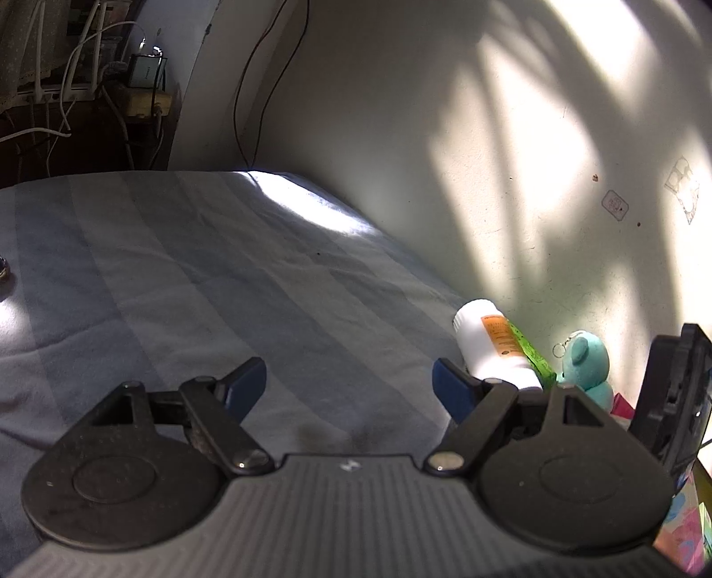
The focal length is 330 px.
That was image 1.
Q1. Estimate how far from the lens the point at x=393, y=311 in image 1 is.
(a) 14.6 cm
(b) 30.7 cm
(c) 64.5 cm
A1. b

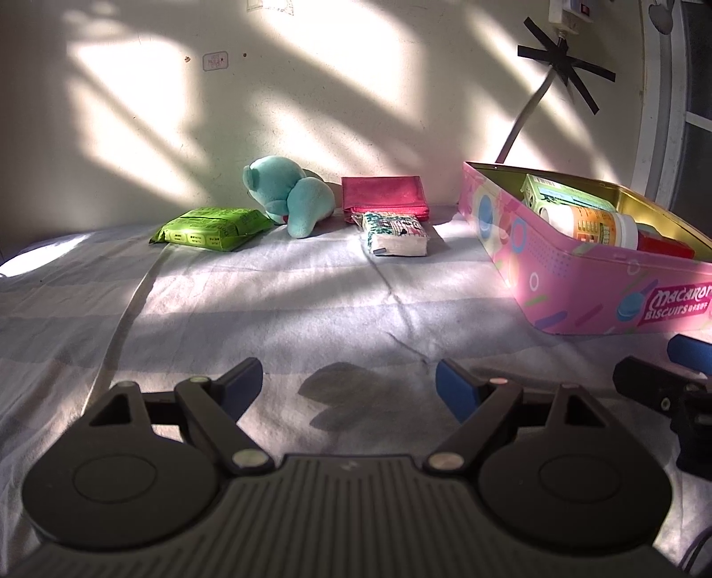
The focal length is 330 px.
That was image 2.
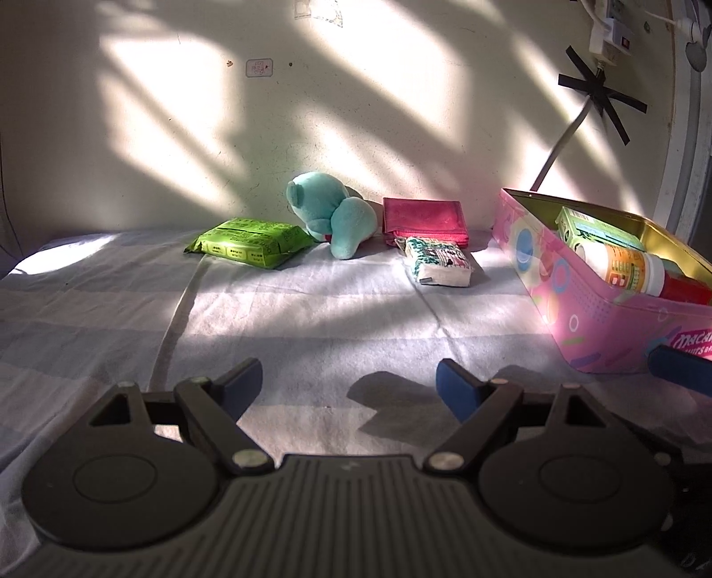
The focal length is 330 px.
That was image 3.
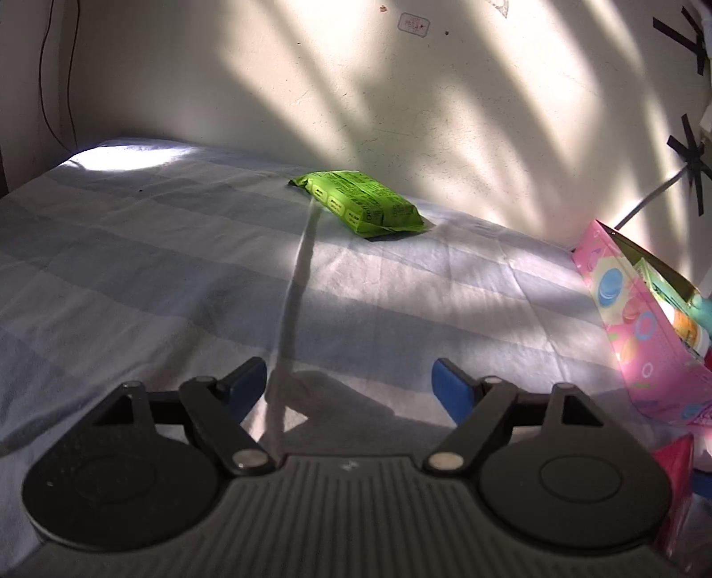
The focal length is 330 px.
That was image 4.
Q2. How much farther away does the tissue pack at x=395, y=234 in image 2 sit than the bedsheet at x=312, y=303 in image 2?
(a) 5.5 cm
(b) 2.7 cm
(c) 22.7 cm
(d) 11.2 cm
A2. a

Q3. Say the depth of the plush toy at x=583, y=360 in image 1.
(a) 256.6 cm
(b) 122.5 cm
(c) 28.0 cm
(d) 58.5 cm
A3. c

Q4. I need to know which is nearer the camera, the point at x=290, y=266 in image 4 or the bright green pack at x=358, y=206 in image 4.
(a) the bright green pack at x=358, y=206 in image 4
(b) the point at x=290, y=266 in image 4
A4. b

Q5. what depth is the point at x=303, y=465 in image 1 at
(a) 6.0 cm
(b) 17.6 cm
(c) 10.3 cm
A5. a

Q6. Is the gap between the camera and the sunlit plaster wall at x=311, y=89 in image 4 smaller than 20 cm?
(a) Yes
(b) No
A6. b

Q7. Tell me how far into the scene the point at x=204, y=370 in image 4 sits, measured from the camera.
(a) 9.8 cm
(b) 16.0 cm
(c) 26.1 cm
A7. b

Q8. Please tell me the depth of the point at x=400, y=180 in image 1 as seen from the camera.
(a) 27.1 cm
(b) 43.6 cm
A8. b

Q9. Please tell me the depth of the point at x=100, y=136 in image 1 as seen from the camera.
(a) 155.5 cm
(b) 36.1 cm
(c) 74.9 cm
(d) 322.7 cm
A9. b

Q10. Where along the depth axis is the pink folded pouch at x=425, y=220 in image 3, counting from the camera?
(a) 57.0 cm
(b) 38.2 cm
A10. b

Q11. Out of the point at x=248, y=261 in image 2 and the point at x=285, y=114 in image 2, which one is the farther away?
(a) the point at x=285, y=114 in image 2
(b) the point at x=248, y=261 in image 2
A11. a

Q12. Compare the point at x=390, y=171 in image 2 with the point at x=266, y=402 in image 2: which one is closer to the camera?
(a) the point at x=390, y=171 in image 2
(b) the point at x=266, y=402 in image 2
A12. b

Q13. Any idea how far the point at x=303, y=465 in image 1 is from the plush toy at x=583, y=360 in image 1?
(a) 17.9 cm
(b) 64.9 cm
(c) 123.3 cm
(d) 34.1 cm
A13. d

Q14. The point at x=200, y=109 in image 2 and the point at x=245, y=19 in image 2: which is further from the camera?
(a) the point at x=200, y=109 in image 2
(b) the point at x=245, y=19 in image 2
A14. a

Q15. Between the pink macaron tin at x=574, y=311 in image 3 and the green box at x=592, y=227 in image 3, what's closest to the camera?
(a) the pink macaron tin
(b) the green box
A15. a

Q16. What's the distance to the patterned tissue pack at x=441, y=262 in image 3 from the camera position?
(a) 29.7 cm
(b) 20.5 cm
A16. a

